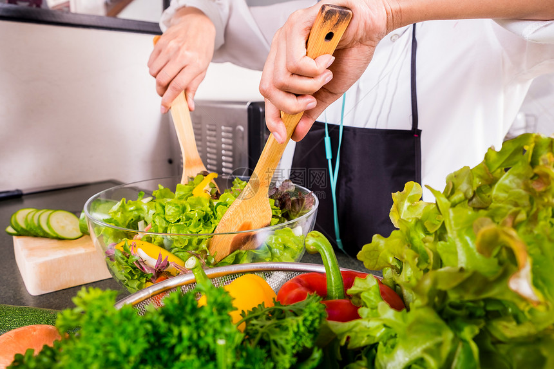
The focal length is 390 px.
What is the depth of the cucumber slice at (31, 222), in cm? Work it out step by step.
Opposite edges: (33, 208), (33, 236)
Physical span ≈ 6.4 cm
Span in the image = 236 - 208 = 28 px
Distance = focal length * physical span / span in the image = 390 * 6.4 / 28 = 89.1 cm
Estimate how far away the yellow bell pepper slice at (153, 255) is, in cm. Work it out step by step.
Opposite edges: (121, 241), (187, 271)
Physical span ≈ 10.6 cm
Span in the image = sqrt((187 - 121)^2 + (271 - 241)^2) = 72 px
Distance = focal length * physical span / span in the image = 390 * 10.6 / 72 = 57.4 cm
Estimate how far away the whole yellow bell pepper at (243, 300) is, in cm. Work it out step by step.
Opposite edges: (199, 306), (259, 276)
Physical span ≈ 6.9 cm
Span in the image = sqrt((259 - 199)^2 + (306 - 276)^2) = 67 px
Distance = focal length * physical span / span in the image = 390 * 6.9 / 67 = 40.2 cm
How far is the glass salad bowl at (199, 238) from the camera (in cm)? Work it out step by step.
Opposite edges: (95, 242), (318, 201)
Physical span ≈ 38.3 cm
Span in the image = sqrt((318 - 95)^2 + (242 - 201)^2) = 227 px
Distance = focal length * physical span / span in the image = 390 * 38.3 / 227 = 65.8 cm
